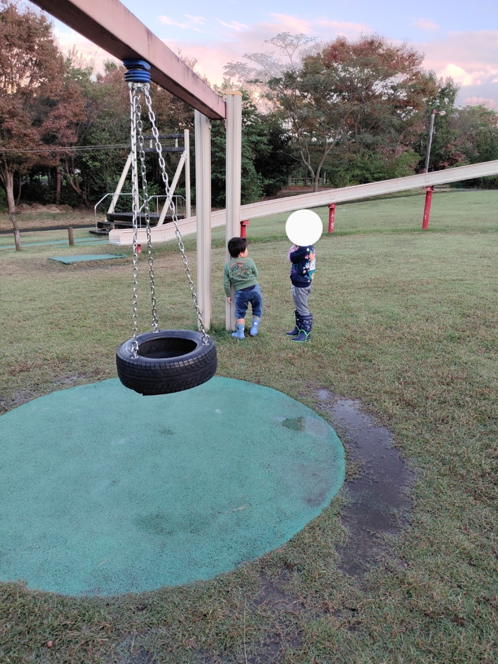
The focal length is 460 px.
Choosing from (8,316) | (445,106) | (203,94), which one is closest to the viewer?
(203,94)

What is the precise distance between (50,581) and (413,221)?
15020mm

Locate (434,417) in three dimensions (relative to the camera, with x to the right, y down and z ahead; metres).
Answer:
(1.35, 0.63, 3.38)

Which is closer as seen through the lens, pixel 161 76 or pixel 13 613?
pixel 13 613

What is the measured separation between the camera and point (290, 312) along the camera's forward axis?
5988mm

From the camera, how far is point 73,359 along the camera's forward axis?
4.59 meters

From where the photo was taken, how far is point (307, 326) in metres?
4.96

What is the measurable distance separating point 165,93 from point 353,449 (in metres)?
28.7

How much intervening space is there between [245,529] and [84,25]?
237cm

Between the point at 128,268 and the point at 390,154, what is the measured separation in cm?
2484

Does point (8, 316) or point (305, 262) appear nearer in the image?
point (305, 262)

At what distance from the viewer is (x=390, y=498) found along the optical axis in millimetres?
2572

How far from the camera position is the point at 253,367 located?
436cm

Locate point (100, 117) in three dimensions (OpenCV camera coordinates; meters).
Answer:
(-8.30, -12.04, 25.97)

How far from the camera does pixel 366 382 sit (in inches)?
157

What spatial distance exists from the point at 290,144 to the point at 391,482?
29.8m

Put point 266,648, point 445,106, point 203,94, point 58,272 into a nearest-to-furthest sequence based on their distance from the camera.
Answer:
point 266,648 → point 203,94 → point 58,272 → point 445,106

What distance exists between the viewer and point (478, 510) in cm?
243

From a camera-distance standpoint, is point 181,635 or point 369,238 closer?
point 181,635

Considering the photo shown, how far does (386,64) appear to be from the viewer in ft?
91.6

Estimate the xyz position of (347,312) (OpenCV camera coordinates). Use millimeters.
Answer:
(1261, -244, 5914)

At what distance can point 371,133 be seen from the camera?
28578mm

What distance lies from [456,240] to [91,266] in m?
8.38
